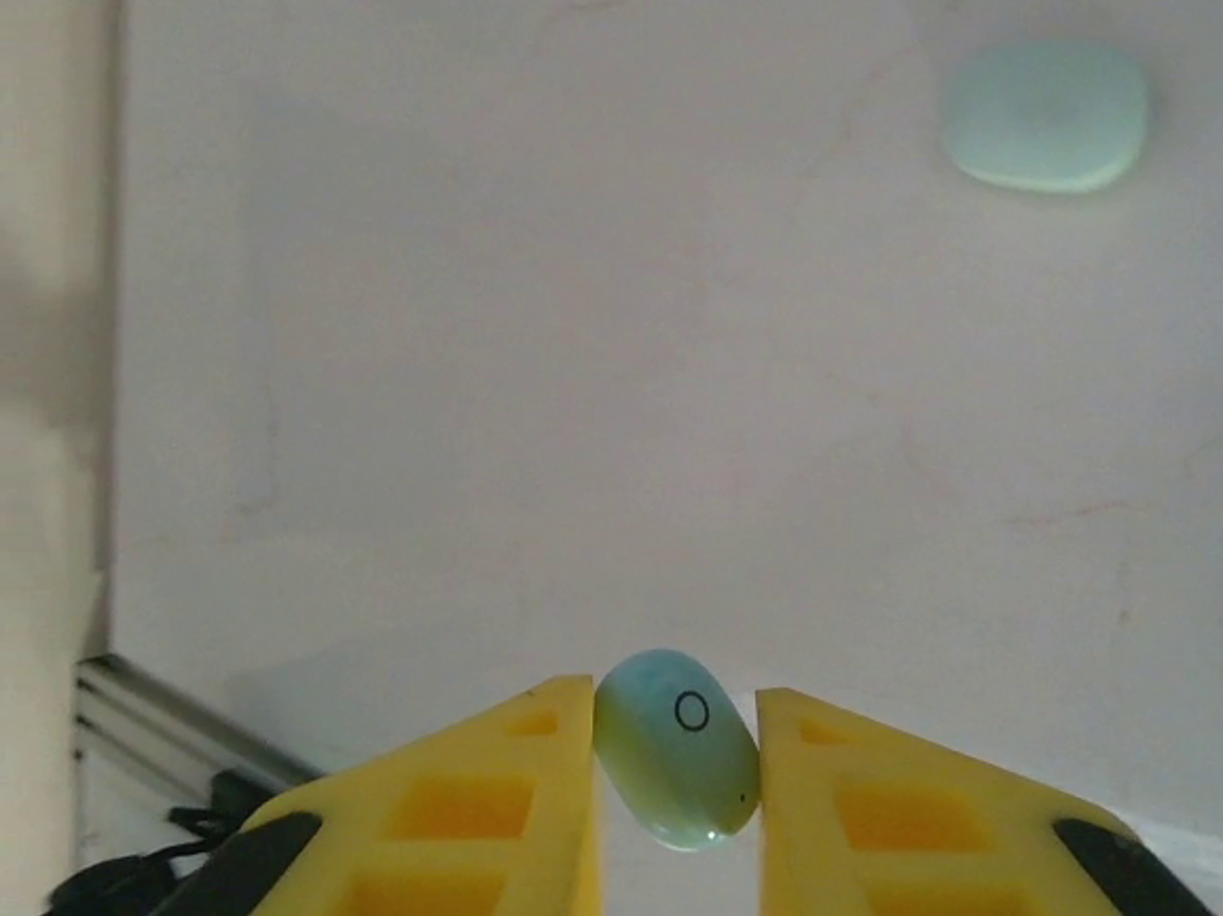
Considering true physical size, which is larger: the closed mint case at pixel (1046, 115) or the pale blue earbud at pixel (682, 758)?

closed mint case

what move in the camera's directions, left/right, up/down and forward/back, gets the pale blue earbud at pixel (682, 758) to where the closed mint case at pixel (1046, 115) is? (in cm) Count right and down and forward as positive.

[11.3, -12.9, 16.4]

